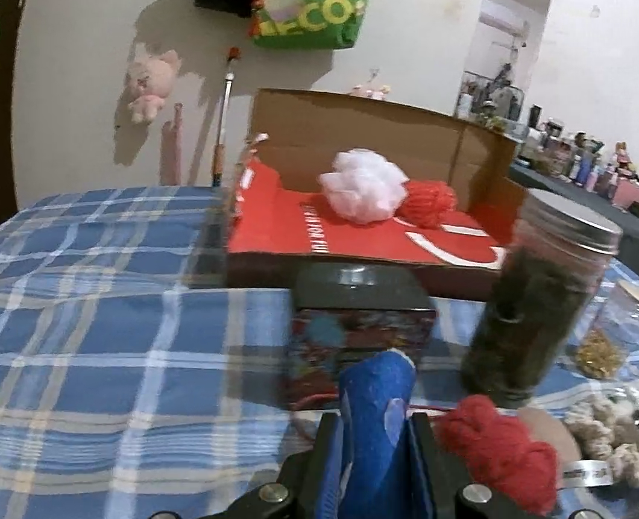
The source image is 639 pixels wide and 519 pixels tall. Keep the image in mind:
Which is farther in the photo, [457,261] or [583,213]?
[457,261]

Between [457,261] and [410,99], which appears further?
[410,99]

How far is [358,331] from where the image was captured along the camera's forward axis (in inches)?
6.39

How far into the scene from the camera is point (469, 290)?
0.281 metres

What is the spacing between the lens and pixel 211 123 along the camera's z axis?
4.018ft

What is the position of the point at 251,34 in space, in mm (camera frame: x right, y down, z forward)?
(-225, -684, 956)

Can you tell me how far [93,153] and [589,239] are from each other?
151.4cm

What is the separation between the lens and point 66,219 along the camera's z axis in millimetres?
374

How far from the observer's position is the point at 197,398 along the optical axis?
17.9 centimetres

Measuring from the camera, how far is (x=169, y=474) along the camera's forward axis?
134 millimetres

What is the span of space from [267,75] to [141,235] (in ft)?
3.395

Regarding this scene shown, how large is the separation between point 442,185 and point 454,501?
415mm

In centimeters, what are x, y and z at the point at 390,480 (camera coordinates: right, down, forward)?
(1.9, 6.3, 9.1)

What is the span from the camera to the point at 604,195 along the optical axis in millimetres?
1194

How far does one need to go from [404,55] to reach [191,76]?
0.741 meters

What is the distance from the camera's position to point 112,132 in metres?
1.175

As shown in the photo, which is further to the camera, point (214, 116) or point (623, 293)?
point (214, 116)
